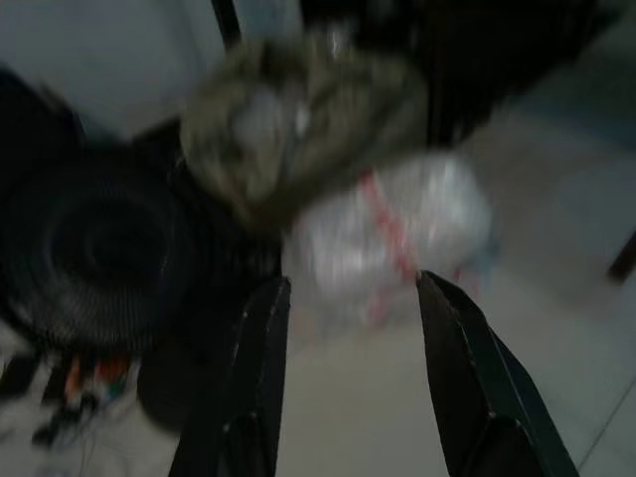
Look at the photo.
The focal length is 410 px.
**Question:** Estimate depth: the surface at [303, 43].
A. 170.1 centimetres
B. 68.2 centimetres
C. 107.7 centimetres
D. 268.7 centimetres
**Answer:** C

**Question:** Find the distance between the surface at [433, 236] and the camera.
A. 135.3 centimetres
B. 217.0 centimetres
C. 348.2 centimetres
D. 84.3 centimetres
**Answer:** D

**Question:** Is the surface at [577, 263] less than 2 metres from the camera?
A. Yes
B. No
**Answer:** A

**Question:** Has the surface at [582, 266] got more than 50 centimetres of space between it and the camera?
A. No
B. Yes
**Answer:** B

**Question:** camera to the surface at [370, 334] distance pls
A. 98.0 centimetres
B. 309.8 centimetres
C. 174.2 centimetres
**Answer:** A

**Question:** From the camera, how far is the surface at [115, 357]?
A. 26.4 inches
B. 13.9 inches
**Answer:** A

